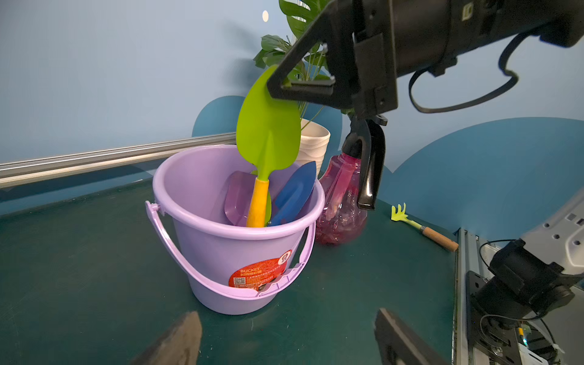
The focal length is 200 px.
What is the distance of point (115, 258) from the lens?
12.59 inches

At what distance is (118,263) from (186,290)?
117 mm

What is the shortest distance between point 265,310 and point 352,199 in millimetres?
236

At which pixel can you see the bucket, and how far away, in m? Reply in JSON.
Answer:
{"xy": [214, 252], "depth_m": 0.202}

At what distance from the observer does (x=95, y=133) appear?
16.18 inches

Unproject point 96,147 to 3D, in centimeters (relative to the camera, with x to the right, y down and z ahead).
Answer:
(-39.5, -9.8, 42.1)

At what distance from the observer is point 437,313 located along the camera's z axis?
36.6 centimetres

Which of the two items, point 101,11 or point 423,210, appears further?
point 423,210

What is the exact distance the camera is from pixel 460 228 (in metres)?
0.584

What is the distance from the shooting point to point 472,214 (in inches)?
22.00

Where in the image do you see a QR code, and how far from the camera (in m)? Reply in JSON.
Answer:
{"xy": [239, 280], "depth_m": 0.231}

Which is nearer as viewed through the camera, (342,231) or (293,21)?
(342,231)

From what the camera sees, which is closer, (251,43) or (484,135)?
(484,135)

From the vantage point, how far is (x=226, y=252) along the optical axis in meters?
0.200

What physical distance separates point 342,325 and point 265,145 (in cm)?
27.5

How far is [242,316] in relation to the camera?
29.0 cm

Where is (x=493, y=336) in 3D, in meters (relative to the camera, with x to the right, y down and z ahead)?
(0.343, 0.215, 0.338)

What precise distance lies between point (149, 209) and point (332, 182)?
0.300 metres

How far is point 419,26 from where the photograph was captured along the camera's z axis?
12.7cm
